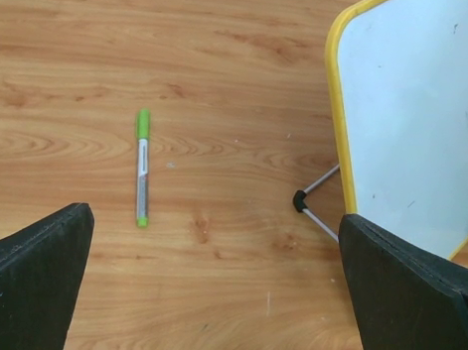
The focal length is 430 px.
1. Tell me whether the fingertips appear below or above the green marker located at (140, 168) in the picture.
below
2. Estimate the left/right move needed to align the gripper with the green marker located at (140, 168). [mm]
82 millimetres left
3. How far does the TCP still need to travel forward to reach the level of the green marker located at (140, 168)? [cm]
20.4 centimetres
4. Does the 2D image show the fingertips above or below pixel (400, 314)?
above
